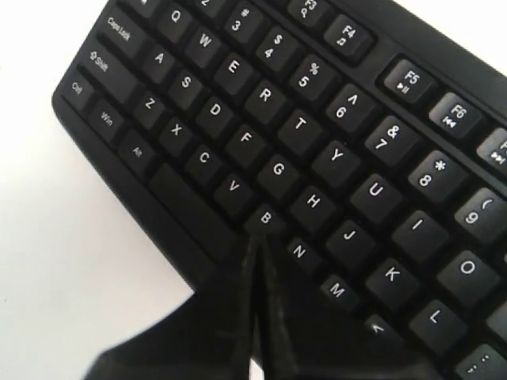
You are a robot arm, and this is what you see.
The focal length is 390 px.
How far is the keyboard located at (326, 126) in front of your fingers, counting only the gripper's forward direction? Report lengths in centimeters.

Roughly 4.8 centimeters ahead of the tips.

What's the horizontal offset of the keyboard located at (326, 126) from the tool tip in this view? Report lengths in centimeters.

Around 2.8 centimeters to the right.

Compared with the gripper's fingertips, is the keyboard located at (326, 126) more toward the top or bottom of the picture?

The keyboard located at (326, 126) is closer to the top edge than the gripper's fingertips.

